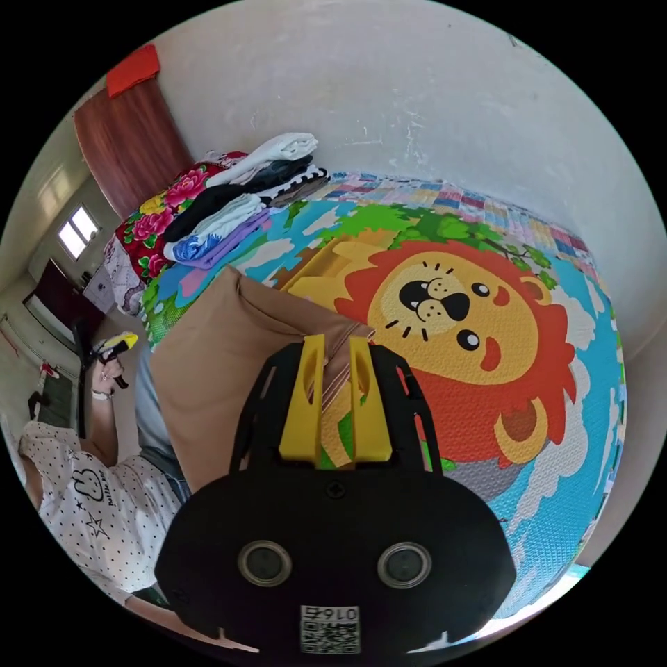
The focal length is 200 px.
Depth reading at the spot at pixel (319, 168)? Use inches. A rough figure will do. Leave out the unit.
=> 34
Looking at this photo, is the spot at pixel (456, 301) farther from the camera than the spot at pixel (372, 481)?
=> Yes
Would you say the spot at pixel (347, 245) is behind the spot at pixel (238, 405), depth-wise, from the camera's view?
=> Yes
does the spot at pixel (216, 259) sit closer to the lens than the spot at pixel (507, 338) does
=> No
